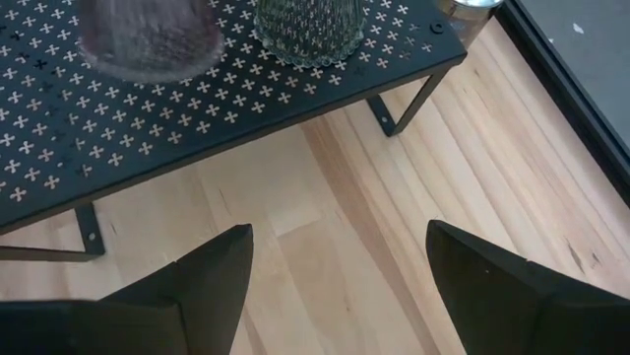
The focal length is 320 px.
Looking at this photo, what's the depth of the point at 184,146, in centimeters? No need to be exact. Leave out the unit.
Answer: 17
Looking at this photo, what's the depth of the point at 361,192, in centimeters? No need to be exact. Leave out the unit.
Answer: 31
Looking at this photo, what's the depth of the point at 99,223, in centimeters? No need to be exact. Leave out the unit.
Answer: 29
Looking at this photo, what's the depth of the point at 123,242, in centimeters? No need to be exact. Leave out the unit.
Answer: 29
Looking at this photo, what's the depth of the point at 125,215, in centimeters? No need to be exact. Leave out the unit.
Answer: 29
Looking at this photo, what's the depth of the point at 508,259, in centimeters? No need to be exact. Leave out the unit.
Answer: 7
